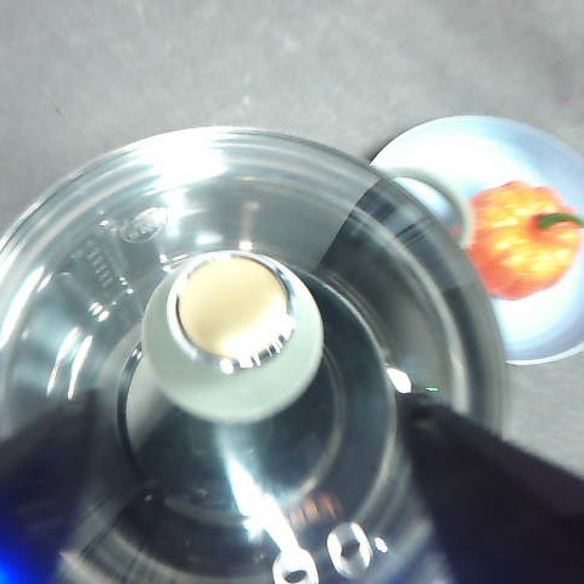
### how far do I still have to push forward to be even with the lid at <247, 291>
approximately 2.6 inches

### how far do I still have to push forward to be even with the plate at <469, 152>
approximately 13.8 inches

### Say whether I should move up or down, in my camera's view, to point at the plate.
up

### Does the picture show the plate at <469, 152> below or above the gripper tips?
above

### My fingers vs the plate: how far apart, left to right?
7.0 inches right

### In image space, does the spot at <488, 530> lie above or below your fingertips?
below

